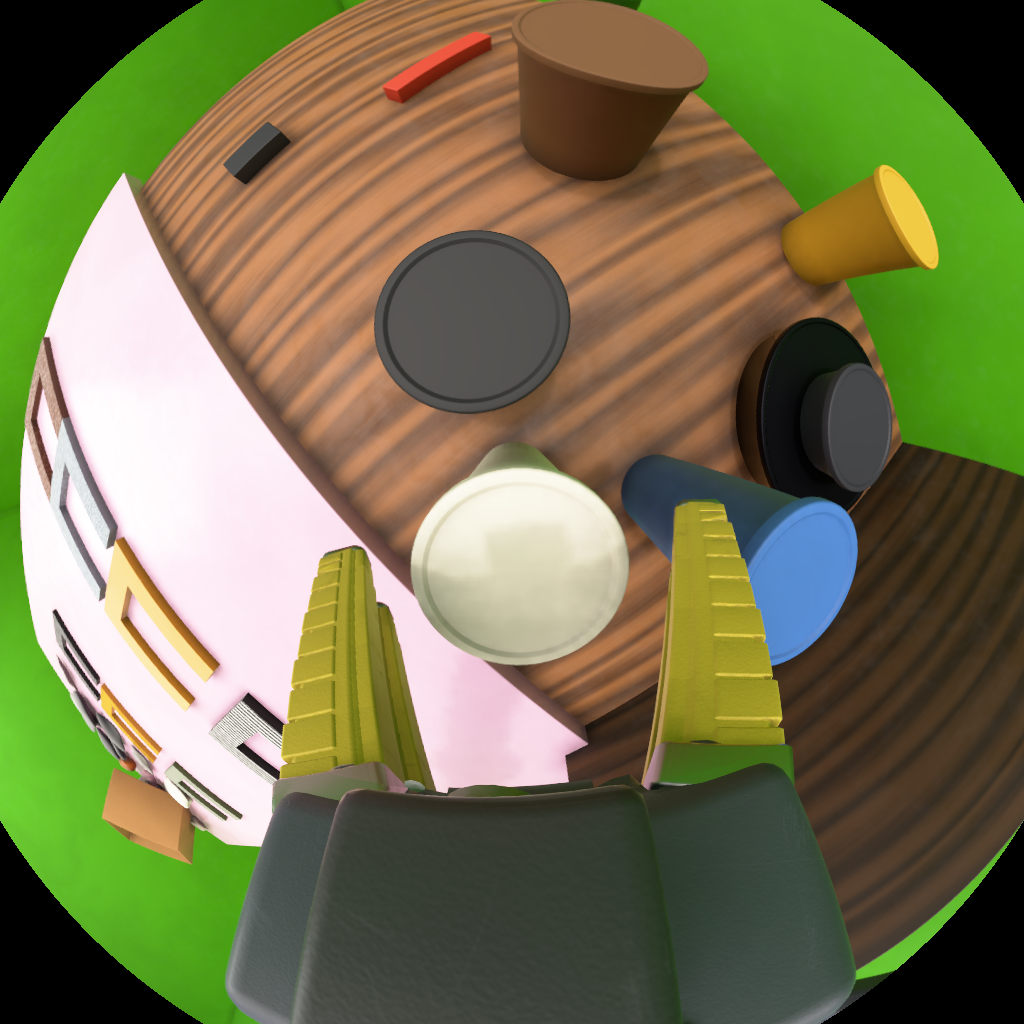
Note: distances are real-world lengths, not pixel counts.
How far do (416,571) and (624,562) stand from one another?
0.084 meters

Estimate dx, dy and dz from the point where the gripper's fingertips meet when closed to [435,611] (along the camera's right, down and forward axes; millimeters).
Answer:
(-37, 19, 2)

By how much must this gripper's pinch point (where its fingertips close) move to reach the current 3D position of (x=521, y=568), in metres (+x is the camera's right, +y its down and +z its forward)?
(-0.001, -0.001, -0.002)

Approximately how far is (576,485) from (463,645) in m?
0.085

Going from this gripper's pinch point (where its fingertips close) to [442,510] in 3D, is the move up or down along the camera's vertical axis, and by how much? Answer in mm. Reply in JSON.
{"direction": "up", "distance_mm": 24}

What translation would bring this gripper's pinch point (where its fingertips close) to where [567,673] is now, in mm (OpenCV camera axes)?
(64, 177, 268)

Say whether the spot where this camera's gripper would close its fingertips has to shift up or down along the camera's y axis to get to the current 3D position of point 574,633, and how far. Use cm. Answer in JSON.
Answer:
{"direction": "down", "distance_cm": 3.1}

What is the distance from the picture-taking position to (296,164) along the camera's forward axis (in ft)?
0.749

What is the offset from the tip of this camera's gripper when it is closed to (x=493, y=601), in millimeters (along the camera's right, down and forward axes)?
(-12, 14, 2)

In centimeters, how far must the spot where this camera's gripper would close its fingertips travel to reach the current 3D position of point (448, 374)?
9.5

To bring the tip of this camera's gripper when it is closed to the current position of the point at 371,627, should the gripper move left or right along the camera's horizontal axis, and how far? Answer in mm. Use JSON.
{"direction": "left", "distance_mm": 46}

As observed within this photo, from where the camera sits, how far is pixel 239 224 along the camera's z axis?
0.247 meters

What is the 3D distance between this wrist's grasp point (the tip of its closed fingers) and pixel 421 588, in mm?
43

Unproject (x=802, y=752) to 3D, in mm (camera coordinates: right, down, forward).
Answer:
(275, 227, 206)

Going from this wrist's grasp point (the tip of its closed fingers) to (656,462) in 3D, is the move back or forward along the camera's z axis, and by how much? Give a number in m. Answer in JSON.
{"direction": "forward", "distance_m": 0.155}

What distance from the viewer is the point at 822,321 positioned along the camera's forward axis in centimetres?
23.4

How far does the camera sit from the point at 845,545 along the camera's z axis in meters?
0.132

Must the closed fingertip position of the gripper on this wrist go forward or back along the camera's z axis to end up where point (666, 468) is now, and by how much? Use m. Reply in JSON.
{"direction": "forward", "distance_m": 0.129}

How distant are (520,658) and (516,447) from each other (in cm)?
16.2

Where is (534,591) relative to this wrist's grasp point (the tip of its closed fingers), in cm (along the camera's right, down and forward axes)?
(0.5, 0.9, 0.1)
